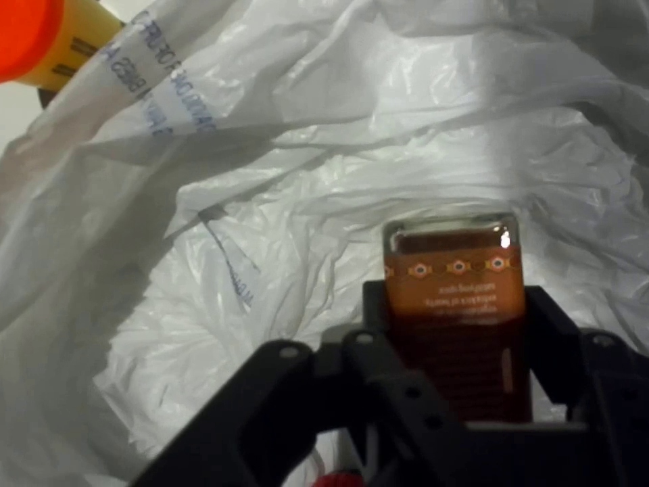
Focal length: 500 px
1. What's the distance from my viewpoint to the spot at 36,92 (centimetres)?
21.9 cm
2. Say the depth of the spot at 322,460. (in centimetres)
20.0 cm
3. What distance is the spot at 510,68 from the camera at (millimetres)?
175 mm
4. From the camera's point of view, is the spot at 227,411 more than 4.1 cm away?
yes
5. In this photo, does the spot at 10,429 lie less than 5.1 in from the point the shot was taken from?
no
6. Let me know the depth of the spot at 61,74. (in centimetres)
18.2 cm
